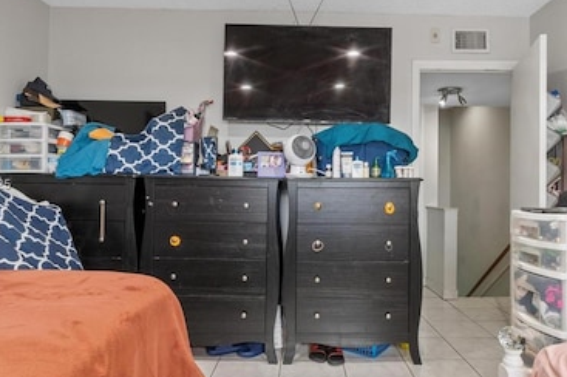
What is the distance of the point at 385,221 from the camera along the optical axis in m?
2.34

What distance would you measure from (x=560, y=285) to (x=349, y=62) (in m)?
2.01

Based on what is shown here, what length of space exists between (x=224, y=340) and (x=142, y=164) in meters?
1.20

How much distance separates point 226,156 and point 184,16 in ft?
3.93

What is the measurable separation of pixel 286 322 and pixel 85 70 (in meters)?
2.40

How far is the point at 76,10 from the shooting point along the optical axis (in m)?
3.08

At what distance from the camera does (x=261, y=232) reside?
2402mm

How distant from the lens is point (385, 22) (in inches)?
117

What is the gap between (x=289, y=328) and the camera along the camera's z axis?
7.79ft

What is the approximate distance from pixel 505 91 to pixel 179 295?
4287 millimetres

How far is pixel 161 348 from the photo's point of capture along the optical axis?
1030mm

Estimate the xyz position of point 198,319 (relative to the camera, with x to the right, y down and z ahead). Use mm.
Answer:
(-502, 788, 2412)

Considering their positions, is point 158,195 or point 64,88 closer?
point 158,195

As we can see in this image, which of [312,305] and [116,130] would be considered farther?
[116,130]

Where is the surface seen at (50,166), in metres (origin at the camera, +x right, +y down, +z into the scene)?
(-1.50, -0.15, 2.64)

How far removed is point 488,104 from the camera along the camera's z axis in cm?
506

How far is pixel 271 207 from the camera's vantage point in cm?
239

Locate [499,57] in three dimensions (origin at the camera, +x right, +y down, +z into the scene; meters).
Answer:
(1.72, -1.03, 2.98)

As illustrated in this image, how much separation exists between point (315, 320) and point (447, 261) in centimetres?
208

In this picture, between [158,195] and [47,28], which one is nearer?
[158,195]

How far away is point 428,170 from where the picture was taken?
477cm
